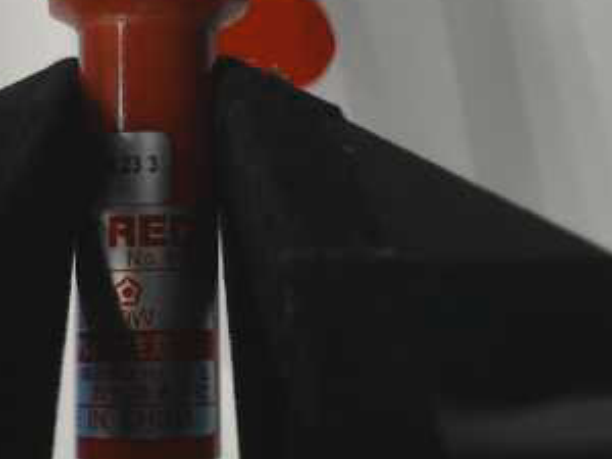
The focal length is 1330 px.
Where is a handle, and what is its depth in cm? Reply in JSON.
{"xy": [147, 78], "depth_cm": 14.9}
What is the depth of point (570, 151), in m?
0.221
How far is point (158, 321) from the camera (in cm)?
14.3
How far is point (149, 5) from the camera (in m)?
0.150
